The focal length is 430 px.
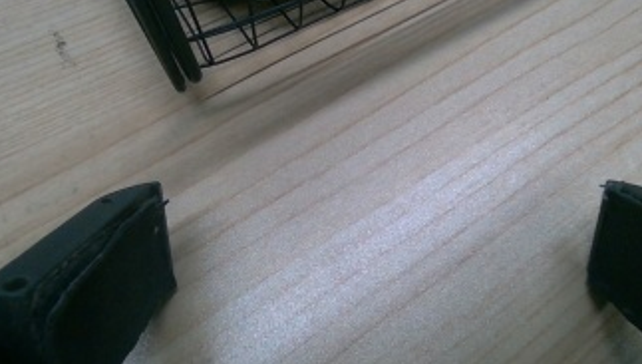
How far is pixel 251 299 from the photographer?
9.8 centimetres

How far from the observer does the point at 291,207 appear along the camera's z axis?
0.351 feet

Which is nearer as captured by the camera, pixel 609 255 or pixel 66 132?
pixel 609 255

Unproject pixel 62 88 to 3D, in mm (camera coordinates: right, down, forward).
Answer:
(-74, -27, 125)

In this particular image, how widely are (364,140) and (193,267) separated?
53mm

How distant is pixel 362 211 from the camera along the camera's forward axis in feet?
0.348

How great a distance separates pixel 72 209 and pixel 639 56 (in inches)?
6.41

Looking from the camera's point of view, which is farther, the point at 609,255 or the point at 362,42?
the point at 362,42

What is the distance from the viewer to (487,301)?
9.6 cm

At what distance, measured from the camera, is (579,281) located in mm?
98

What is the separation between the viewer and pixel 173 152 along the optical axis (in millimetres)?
115

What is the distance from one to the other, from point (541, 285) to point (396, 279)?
33 mm

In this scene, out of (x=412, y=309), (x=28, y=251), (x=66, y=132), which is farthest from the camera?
(x=66, y=132)

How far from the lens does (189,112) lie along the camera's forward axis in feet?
0.393

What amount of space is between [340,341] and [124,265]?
0.157ft

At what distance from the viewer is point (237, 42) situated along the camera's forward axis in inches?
5.10

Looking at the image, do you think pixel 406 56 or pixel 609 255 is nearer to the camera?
pixel 609 255

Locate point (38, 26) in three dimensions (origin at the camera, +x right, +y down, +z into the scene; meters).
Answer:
(-0.088, -0.049, 0.135)

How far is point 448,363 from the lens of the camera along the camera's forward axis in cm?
9.1

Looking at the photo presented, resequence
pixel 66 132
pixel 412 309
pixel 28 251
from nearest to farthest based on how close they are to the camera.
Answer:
pixel 28 251, pixel 412 309, pixel 66 132

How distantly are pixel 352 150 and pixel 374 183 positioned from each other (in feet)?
0.037

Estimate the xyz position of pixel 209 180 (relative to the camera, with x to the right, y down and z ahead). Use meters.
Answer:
(-0.028, -0.001, 0.111)

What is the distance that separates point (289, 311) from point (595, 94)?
0.102 meters
